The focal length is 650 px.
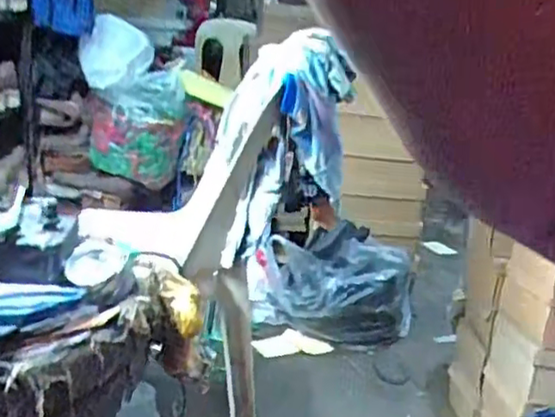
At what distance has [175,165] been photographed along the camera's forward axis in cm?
187.7

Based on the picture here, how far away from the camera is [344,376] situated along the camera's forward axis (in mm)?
1574

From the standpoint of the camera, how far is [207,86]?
2144 millimetres

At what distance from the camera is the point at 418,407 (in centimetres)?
146.5

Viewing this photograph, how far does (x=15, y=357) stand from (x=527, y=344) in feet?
3.275

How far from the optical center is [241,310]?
111.5 centimetres

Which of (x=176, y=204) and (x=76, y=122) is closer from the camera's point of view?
(x=76, y=122)

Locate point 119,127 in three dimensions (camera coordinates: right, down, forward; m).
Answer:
(-0.441, -0.223, 1.816)

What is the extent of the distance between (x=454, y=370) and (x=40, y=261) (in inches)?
43.12

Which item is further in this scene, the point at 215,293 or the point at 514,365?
the point at 514,365

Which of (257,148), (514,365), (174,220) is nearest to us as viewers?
(257,148)

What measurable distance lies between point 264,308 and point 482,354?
24.82 inches

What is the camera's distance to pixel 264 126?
3.222 ft

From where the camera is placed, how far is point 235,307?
3.625 feet

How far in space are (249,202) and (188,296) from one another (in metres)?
0.477

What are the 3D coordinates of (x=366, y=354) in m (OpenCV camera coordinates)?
(0.225, 0.367, 1.638)

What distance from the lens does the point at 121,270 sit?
0.558 m

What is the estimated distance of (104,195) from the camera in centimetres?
189.4

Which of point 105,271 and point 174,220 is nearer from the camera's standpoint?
point 105,271

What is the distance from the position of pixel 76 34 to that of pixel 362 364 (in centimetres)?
111.4

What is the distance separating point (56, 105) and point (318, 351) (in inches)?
38.01

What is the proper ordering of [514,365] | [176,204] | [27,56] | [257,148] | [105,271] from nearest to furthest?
[105,271] → [257,148] → [514,365] → [27,56] → [176,204]

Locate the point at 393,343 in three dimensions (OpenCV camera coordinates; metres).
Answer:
(0.303, 0.352, 1.703)
